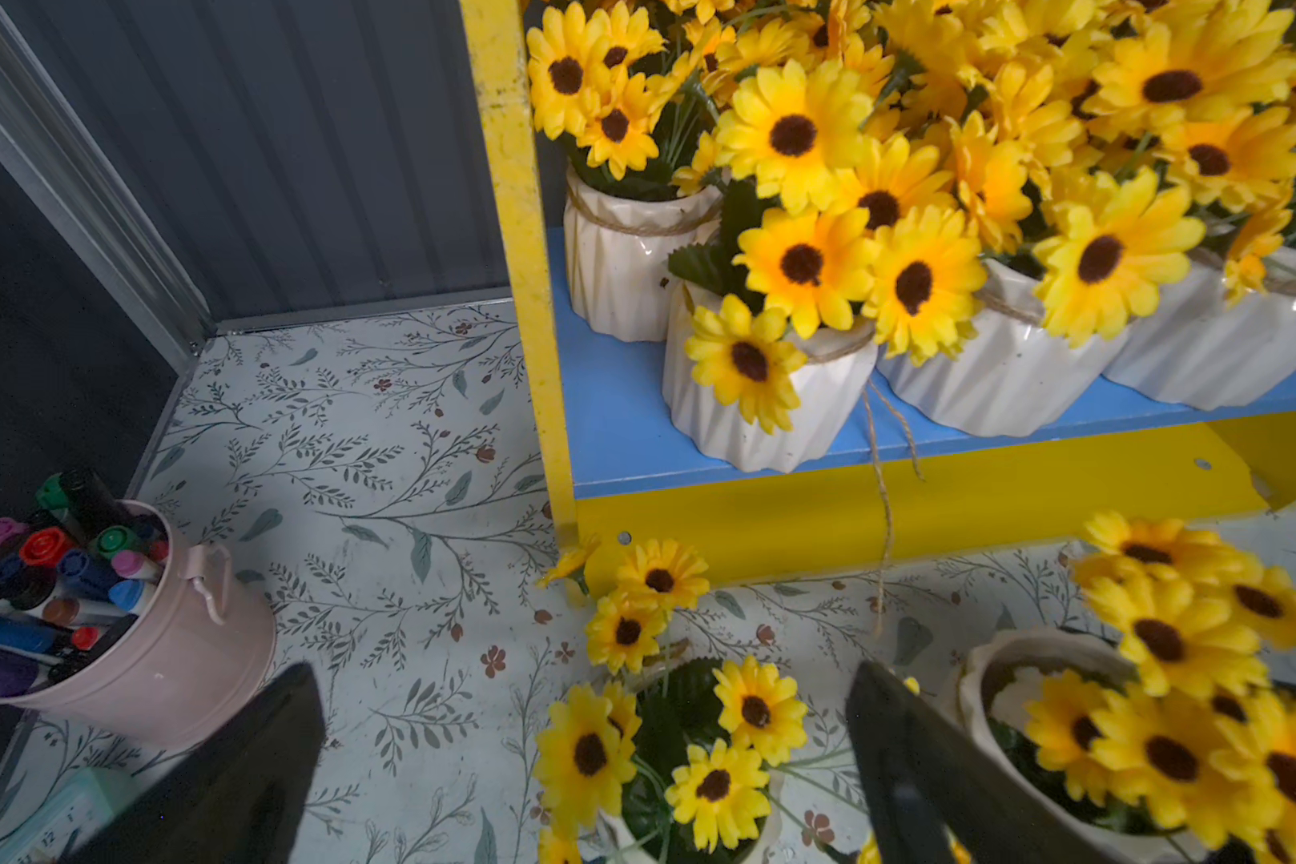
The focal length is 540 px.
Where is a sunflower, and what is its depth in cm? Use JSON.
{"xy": [744, 358], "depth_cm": 14.2}
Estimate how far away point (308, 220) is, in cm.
51.6
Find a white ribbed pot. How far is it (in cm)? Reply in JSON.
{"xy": [840, 351], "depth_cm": 20.2}
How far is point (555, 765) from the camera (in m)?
0.173
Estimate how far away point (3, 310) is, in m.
0.394
